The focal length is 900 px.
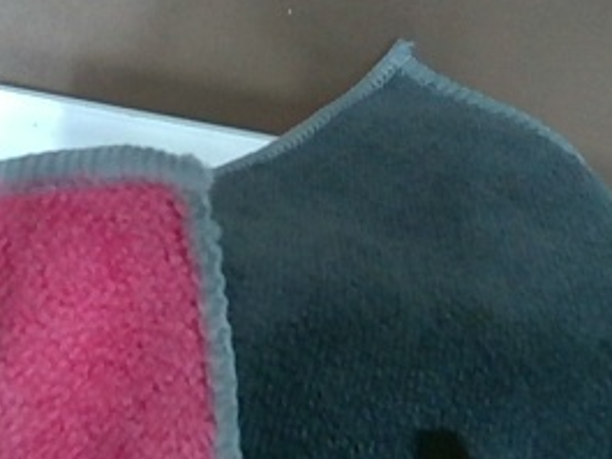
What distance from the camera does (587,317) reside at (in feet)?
0.653

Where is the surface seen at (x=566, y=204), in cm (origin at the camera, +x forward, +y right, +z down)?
(22.4, 6.3, -0.7)

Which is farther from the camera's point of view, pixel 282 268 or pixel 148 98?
pixel 148 98

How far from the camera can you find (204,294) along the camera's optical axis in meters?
0.131

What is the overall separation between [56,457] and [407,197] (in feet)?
0.351

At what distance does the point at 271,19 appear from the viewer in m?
0.258

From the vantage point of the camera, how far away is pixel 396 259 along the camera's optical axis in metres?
0.193

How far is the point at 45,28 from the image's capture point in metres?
0.245

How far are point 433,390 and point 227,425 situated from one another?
0.056 metres

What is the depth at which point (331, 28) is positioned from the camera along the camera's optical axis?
263mm

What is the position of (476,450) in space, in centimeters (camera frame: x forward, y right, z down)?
(17.7, 3.2, 4.1)

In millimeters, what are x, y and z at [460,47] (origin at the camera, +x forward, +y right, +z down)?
(274, 47, -56)

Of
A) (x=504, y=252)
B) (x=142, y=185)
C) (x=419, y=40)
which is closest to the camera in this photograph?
(x=142, y=185)

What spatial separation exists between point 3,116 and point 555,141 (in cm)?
15.4

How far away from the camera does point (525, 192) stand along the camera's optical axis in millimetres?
225

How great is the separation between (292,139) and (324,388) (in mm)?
95

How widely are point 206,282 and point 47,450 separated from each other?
0.037 meters

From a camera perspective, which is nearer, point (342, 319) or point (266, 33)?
point (342, 319)

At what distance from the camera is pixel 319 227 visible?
0.646 ft

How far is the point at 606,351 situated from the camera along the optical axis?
196 millimetres

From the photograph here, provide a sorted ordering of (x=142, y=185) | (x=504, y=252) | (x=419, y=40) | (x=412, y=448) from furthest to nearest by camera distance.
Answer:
(x=419, y=40)
(x=504, y=252)
(x=412, y=448)
(x=142, y=185)
